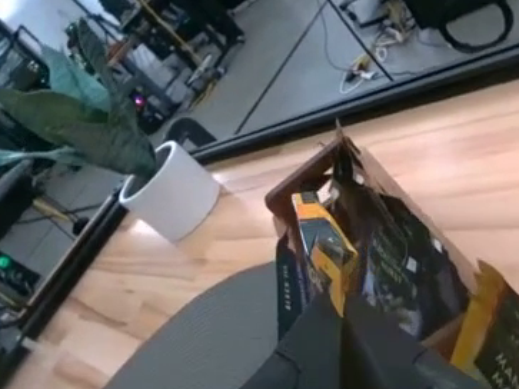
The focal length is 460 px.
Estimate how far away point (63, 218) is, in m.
1.30
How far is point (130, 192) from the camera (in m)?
0.54
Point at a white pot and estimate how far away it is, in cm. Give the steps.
Location: (173, 202)
Opposite edges: (144, 221), (199, 164)
Span in the image = √((199 - 144)² + (221 - 164)²) = 79 px
True span ≈ 8.9 cm
Distance = focal length × true span / span in the image = 460 × 8.9 / 79 = 51.8 cm
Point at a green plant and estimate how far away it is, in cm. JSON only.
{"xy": [82, 116], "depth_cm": 44.1}
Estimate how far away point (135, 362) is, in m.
0.42
